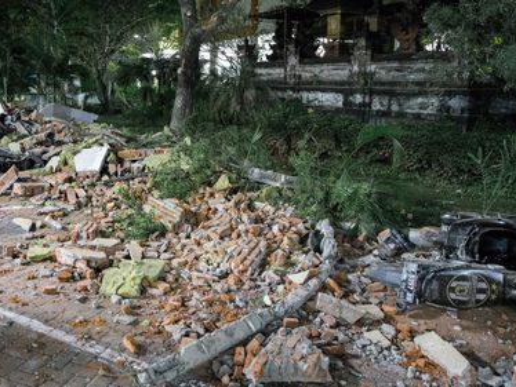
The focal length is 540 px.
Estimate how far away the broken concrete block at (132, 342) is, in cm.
383.4
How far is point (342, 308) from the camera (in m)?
4.270
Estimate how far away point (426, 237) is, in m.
5.805
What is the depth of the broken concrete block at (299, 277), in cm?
478.1
